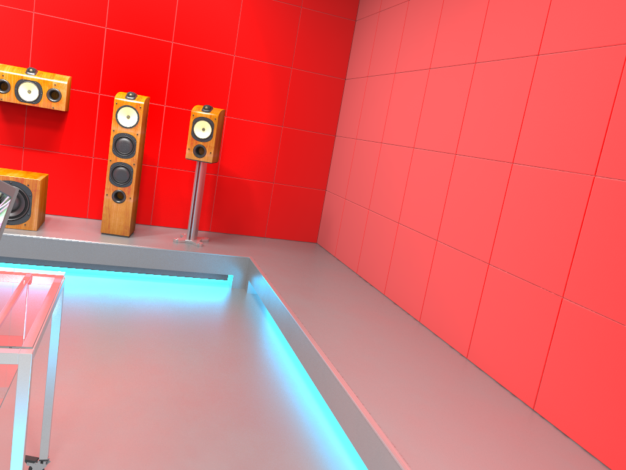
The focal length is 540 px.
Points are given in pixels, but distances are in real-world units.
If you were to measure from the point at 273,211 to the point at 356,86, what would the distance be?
1.30 m

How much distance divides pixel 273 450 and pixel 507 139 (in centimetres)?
178

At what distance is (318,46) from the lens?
4.68m

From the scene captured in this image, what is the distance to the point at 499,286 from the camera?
2578mm

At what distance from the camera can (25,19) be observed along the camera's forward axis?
399 centimetres

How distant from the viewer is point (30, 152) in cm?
419

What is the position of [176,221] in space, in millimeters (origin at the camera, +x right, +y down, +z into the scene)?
(-1170, -113, 4643)

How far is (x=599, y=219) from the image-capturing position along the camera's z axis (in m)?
2.07

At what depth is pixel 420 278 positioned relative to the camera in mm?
3254

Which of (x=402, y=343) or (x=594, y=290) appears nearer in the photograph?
(x=594, y=290)

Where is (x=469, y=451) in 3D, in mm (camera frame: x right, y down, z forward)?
(539, 748, 1871)

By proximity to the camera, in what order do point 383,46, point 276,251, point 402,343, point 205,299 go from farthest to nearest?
point 276,251, point 383,46, point 205,299, point 402,343

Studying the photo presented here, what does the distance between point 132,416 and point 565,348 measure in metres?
1.75

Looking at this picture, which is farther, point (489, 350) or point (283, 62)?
point (283, 62)

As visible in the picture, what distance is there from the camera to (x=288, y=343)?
3.21 meters

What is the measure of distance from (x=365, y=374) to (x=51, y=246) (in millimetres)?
2429

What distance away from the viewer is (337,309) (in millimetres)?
3197

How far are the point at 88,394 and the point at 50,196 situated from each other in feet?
8.24

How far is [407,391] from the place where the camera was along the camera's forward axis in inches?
88.8

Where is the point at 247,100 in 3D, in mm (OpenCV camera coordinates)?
(-557, -1142, 4593)

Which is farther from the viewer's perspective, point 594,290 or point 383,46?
point 383,46

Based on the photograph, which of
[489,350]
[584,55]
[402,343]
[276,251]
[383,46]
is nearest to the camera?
[584,55]

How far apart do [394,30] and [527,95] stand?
171 centimetres
